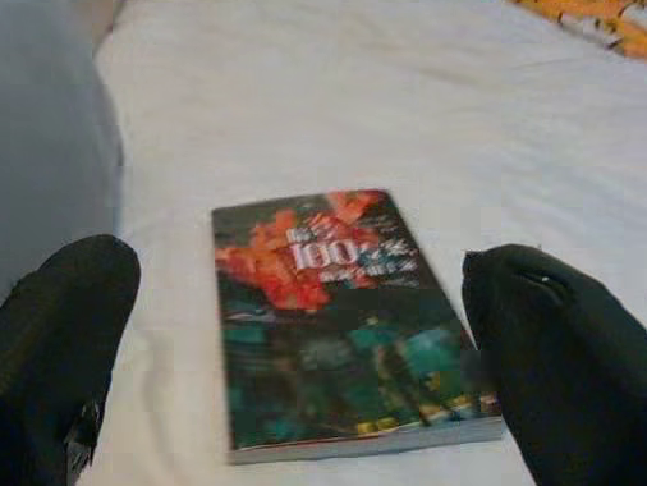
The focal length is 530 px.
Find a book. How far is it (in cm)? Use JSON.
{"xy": [339, 319], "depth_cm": 32.2}
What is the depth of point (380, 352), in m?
0.300
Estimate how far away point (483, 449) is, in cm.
26.7
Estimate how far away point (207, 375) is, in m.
0.303
